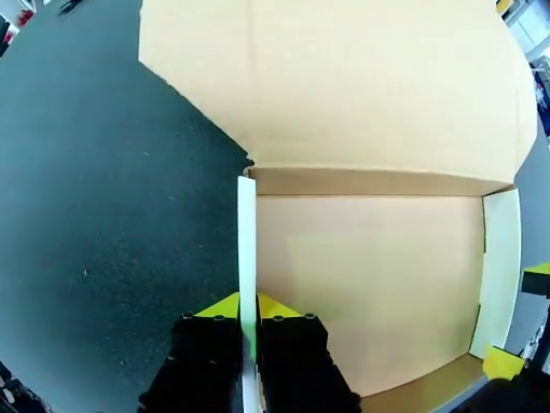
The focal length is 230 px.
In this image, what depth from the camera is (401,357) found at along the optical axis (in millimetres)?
108

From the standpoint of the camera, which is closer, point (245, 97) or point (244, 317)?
point (244, 317)

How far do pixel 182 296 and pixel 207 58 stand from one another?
0.145 m

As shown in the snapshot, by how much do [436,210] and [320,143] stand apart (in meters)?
0.087

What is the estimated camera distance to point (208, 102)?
0.119 meters

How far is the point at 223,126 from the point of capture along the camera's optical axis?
11.9 centimetres

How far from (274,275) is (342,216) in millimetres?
46

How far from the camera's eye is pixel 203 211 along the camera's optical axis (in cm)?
11.1

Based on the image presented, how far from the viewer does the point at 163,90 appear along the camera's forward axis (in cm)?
11.7

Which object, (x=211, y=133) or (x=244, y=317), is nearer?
(x=244, y=317)

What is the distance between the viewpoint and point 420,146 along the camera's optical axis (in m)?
0.127

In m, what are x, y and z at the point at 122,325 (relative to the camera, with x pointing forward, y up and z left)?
(0.099, -0.071, 0.089)

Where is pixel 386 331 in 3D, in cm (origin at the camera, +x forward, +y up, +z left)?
(11.0, -7.4, -6.9)

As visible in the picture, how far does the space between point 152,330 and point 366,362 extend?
128 mm

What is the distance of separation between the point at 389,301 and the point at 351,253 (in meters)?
0.041

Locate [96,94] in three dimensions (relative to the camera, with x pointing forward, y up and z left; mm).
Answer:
(113, 85, 127)

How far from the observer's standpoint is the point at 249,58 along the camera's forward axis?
0.408 ft

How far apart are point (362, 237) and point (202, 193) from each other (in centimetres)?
8.8

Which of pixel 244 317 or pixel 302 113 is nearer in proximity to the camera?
pixel 244 317

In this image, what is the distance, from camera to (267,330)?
2.78 inches

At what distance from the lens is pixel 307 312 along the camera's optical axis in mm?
110
